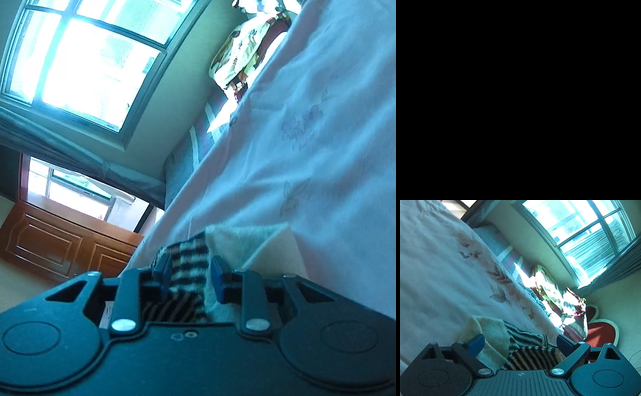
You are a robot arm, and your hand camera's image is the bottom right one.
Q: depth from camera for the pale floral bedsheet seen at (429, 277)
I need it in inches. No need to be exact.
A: About 5 in.
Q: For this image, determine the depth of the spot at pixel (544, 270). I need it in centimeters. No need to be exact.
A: About 168 cm.
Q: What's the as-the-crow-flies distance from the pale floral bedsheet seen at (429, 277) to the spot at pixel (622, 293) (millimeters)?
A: About 2336 mm.
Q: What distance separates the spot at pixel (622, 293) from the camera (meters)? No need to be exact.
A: About 1.58 m.
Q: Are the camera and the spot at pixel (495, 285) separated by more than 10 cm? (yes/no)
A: Yes.
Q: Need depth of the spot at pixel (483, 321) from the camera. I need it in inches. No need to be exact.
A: About 6 in.
